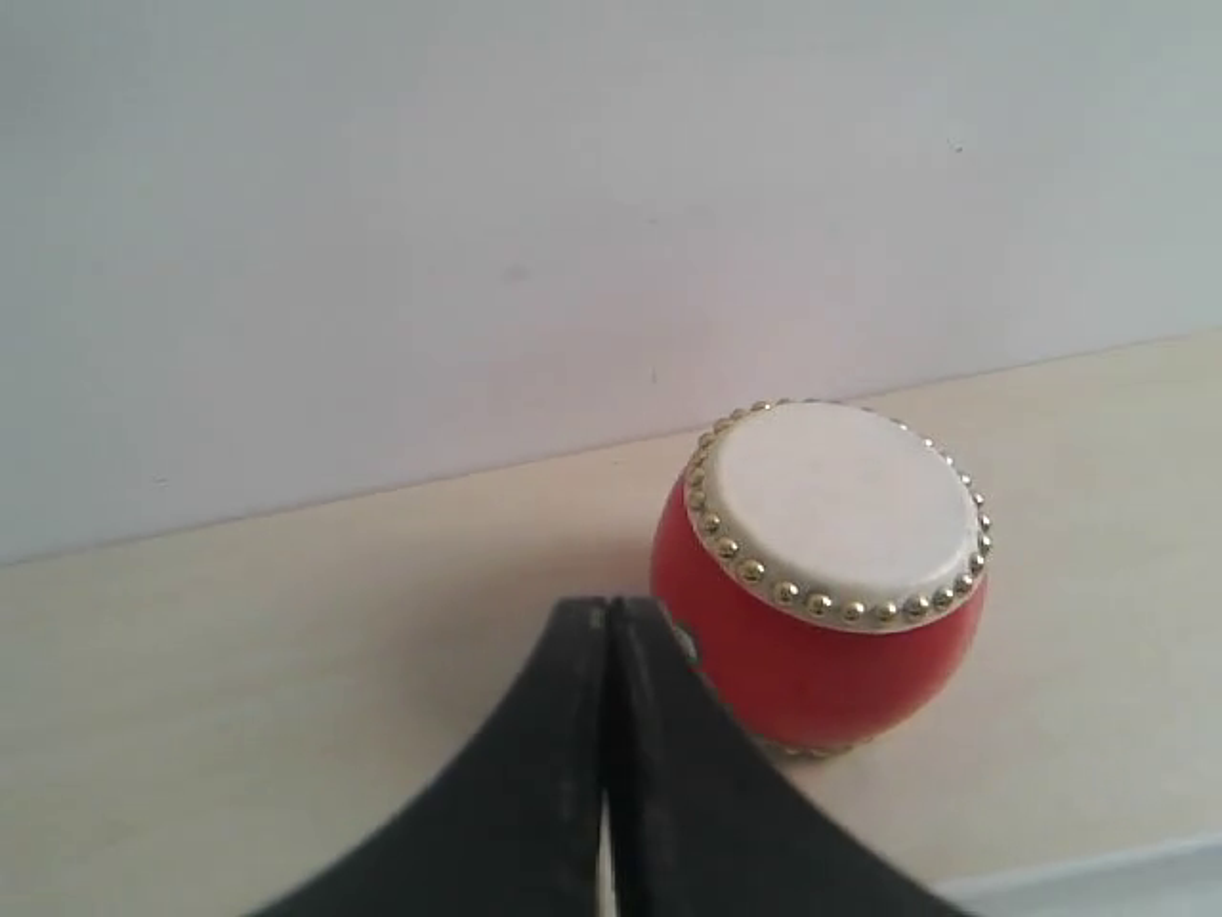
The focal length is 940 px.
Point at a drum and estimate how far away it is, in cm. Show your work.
Location: (825, 543)
Edge pixels: (669, 500), (966, 648)
Apparent span = √((966 − 669)² + (648 − 500)²) = 332 px
Actual span ≈ 13.1 cm
Depth = focal length × actual span ÷ apparent span = 940 × 13.1 ÷ 332 = 37.1 cm
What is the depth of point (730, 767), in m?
0.079
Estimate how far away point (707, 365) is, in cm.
53.5
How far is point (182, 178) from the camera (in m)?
0.364
